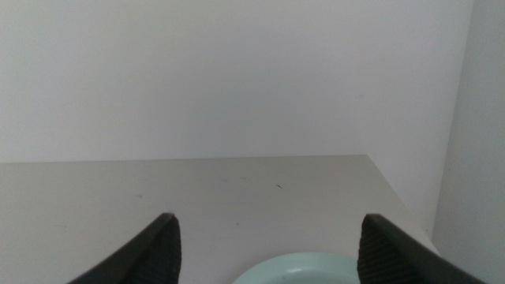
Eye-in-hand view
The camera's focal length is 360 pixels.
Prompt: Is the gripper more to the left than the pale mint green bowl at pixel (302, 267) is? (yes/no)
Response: Yes.

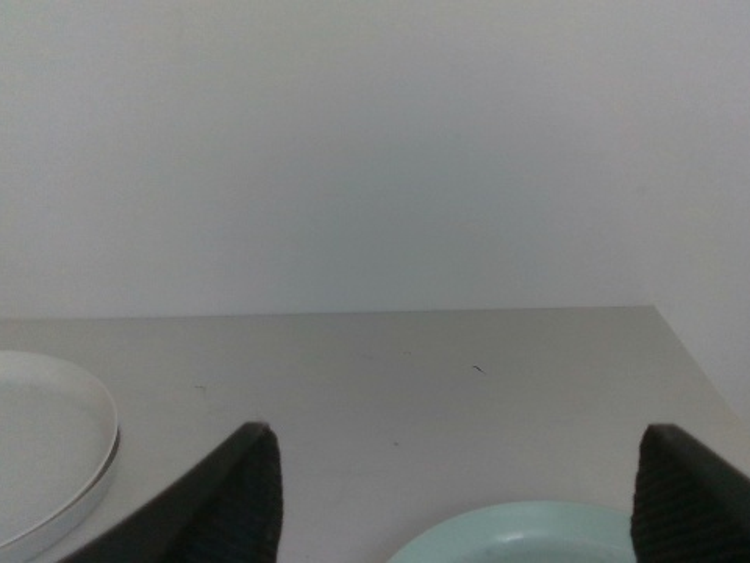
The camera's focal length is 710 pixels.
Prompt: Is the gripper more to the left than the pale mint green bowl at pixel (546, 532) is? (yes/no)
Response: Yes.

